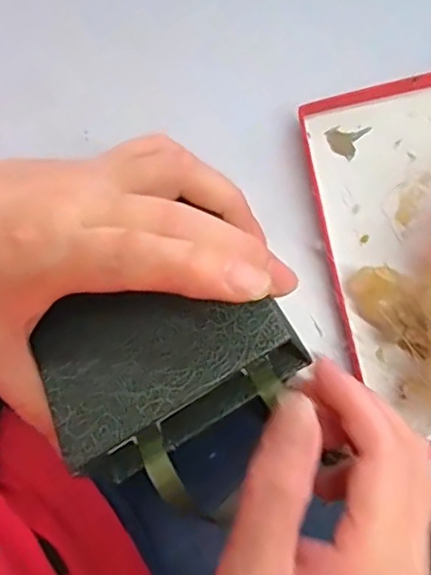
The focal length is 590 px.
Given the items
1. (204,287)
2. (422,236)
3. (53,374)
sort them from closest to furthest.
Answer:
(204,287) → (53,374) → (422,236)

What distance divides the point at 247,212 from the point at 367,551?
126 mm

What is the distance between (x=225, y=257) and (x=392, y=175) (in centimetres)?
18.0

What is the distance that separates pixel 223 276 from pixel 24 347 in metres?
0.094

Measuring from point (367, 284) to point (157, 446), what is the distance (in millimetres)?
137

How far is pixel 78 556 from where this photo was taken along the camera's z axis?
0.366 meters

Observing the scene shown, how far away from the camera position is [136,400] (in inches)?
8.69

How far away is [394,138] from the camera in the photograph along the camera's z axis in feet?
1.077

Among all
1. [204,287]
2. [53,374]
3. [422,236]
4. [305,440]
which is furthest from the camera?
[422,236]

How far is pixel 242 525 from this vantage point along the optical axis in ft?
0.697

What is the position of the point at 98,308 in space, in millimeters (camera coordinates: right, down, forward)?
(-47, 7, 241)

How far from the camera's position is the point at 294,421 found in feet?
0.701

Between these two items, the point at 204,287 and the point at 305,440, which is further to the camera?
the point at 305,440

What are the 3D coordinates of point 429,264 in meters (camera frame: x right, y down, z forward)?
(0.117, -0.014, 0.320)

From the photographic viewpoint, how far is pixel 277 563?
207 mm

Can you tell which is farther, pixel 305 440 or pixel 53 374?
pixel 53 374

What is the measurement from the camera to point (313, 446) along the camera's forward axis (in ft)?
0.699

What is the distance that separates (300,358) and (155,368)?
60 millimetres

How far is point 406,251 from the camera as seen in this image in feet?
1.065

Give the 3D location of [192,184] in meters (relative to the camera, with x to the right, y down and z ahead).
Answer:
(-0.009, -0.042, 0.229)

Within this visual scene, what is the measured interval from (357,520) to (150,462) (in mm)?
85

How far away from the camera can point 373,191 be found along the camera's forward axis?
12.97 inches
